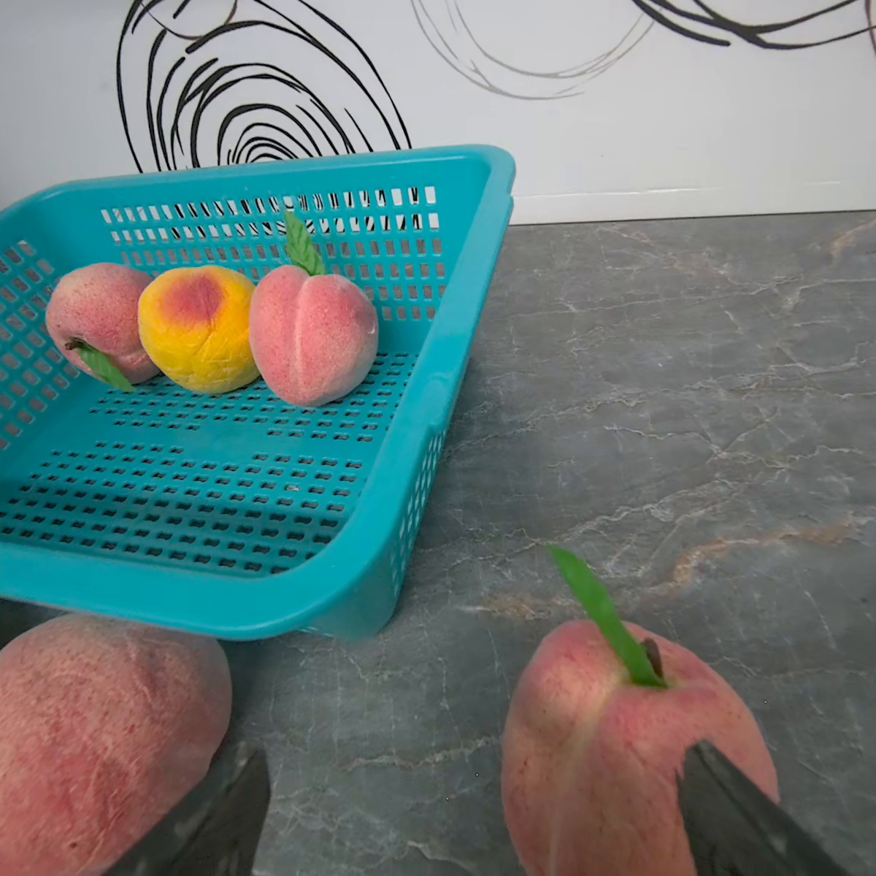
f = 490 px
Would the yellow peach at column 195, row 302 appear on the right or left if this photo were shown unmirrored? Left.
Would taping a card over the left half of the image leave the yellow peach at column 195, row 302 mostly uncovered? No.
